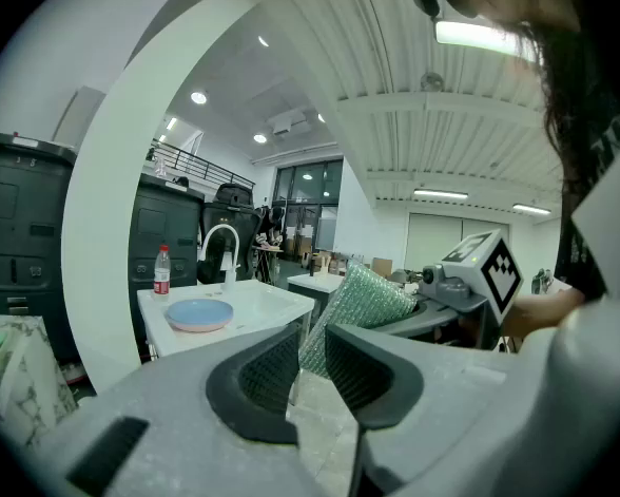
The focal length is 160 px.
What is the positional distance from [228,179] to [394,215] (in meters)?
6.881

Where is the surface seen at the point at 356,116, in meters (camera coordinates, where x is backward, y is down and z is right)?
(-1.753, -1.795, 0.635)

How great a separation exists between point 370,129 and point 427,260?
4224 mm

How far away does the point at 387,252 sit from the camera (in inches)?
190.30

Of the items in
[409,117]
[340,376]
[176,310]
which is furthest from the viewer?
[409,117]

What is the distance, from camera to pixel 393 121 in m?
1.716

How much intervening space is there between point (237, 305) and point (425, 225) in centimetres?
556.3

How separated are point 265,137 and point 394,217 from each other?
20.450 ft

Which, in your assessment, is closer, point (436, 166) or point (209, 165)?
point (436, 166)

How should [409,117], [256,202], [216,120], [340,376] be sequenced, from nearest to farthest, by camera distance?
[340,376]
[409,117]
[216,120]
[256,202]

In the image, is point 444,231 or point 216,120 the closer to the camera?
point 444,231

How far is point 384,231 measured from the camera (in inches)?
194.11

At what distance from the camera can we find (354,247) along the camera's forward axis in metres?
5.316

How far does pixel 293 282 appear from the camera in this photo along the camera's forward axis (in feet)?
4.611

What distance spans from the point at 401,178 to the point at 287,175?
5721 mm

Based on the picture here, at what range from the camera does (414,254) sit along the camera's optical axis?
14.758 feet

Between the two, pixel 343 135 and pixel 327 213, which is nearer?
pixel 343 135

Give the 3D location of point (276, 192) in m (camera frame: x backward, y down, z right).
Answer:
(-7.601, -2.789, -1.654)

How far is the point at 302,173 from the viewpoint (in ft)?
22.900

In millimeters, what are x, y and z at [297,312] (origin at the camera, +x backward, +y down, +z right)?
(-739, 312, -59)

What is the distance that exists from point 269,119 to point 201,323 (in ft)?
22.432

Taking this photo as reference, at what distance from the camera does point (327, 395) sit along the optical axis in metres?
0.919

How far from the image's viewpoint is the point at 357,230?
5.310 meters
